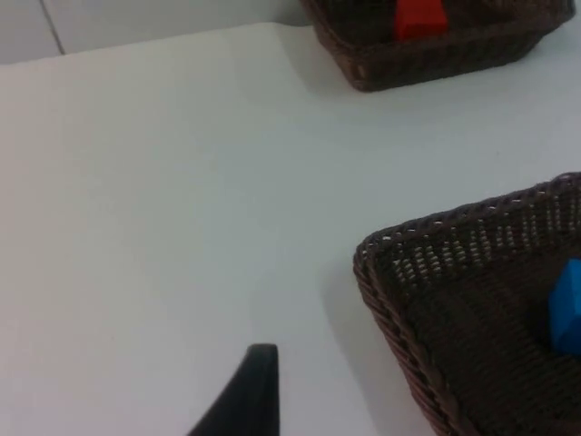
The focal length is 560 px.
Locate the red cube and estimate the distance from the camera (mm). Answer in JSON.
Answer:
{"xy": [420, 19], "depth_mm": 623}

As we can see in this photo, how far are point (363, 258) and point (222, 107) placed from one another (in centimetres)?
30.6

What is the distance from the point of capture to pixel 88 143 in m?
0.605

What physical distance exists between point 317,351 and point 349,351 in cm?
2.6

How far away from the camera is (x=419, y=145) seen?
0.589 m

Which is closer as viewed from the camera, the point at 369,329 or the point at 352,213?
the point at 369,329

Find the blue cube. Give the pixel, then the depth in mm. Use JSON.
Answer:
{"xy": [566, 304], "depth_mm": 402}

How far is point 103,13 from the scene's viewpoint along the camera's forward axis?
68.7 centimetres

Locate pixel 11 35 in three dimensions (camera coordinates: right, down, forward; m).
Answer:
(-0.341, -0.232, 0.677)

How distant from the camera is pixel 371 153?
585 millimetres

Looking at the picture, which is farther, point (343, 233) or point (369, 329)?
point (343, 233)

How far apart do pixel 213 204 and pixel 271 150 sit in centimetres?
9.5

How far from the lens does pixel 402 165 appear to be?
57.1cm

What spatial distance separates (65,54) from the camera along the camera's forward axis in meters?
0.716

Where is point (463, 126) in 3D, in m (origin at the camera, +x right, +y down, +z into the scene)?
(0.184, -0.110, 0.608)

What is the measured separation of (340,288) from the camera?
475mm

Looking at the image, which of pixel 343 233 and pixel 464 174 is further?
pixel 464 174

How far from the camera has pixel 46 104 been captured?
2.133ft

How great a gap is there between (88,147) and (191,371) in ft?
0.970
